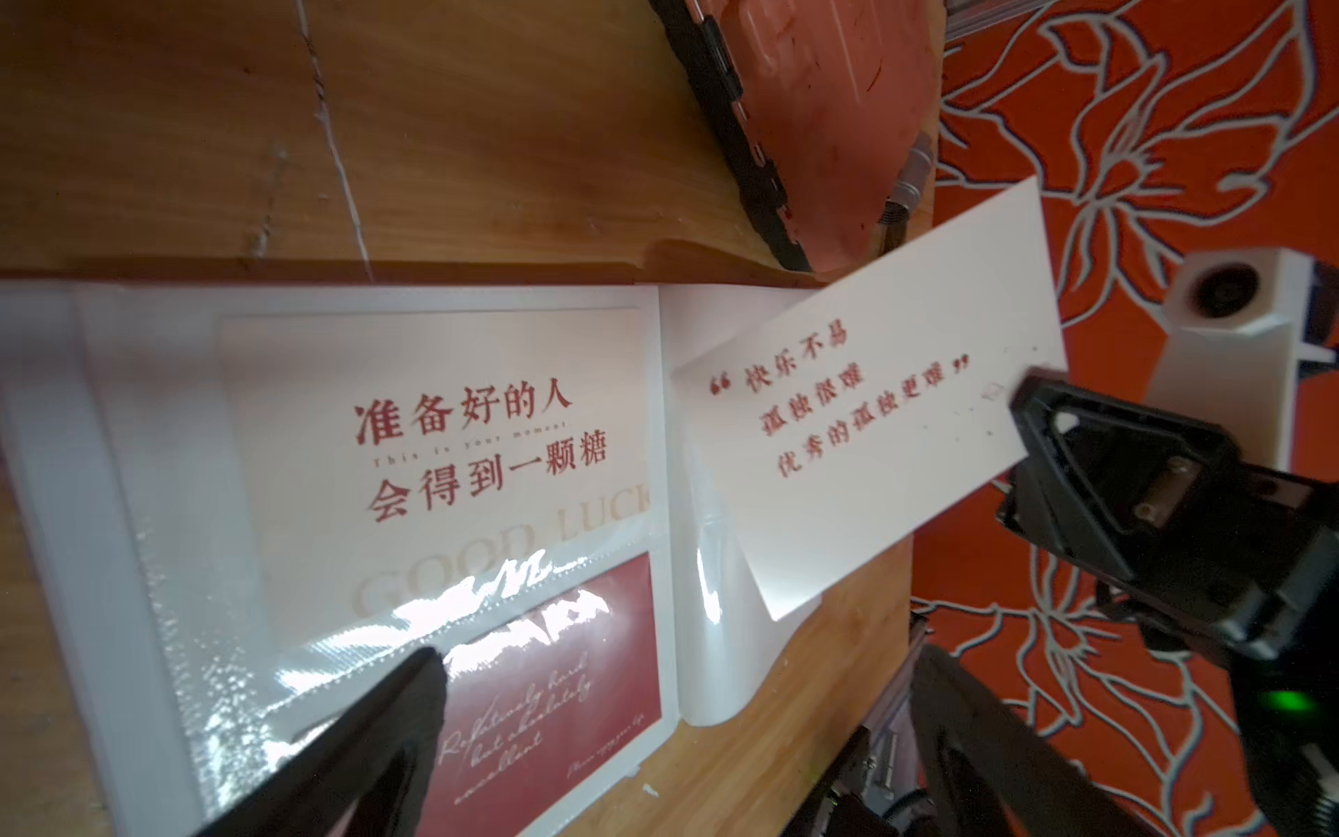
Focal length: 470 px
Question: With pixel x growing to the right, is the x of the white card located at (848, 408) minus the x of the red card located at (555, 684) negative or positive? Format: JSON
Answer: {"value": "positive"}

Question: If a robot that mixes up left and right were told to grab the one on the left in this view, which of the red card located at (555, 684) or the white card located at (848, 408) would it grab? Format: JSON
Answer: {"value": "the white card"}

